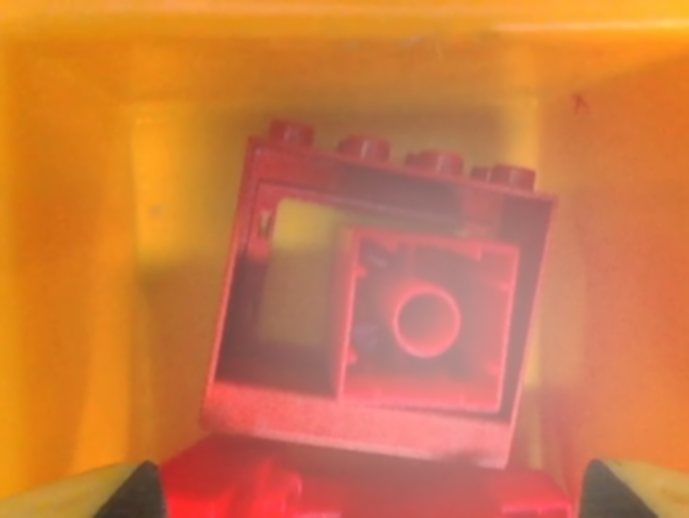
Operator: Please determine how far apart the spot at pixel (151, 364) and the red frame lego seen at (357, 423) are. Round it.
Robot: About 2 inches
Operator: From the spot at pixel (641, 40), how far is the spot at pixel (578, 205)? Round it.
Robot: About 2 inches
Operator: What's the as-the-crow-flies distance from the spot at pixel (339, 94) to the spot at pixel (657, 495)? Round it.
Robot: About 4 inches
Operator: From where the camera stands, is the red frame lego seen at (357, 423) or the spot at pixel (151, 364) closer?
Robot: The red frame lego seen at (357, 423)
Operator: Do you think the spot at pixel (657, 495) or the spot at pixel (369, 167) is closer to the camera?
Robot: The spot at pixel (657, 495)
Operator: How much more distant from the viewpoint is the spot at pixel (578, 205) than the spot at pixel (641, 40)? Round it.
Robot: About 2 inches
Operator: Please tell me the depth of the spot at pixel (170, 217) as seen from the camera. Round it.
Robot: About 6 inches
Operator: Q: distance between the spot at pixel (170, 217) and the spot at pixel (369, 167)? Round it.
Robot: About 2 inches
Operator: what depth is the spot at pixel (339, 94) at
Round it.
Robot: About 6 inches
